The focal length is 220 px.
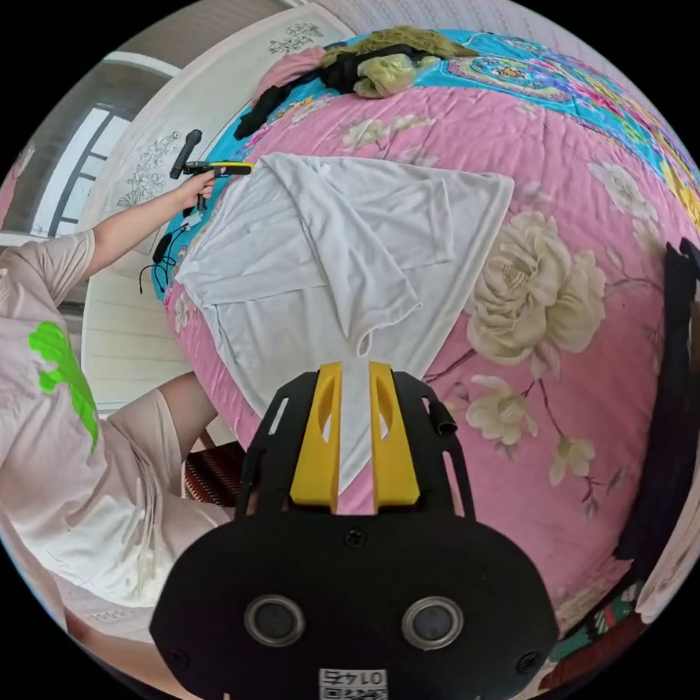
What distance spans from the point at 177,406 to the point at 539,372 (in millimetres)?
704

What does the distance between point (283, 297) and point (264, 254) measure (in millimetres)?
113

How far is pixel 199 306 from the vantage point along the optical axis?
44.2 centimetres

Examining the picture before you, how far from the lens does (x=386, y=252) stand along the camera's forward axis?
26.1cm

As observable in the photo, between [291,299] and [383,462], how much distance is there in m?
0.293

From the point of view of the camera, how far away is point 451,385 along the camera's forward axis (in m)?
0.211

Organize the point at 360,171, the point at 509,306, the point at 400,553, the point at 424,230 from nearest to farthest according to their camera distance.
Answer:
the point at 400,553
the point at 509,306
the point at 424,230
the point at 360,171

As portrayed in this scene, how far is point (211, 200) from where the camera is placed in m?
0.595

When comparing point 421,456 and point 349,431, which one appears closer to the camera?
point 421,456

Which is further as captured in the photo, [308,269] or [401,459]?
[308,269]

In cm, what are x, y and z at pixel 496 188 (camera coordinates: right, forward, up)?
(18.0, 19.4, 20.6)

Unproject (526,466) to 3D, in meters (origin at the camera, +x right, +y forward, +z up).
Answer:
(0.178, 0.157, -0.114)

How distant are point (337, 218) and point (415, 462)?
34.1cm

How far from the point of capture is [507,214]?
197 millimetres

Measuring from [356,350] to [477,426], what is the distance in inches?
6.34

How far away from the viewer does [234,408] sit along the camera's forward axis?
14.80 inches

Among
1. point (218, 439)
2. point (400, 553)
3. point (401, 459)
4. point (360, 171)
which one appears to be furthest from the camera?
point (218, 439)

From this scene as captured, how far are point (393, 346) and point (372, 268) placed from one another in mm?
107

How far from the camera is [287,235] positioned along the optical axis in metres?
0.348

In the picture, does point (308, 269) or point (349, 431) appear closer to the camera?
point (349, 431)

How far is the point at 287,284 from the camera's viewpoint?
0.327 meters

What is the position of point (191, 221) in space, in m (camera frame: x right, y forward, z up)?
(-0.580, 0.612, 0.477)

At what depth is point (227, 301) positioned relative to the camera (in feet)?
1.246
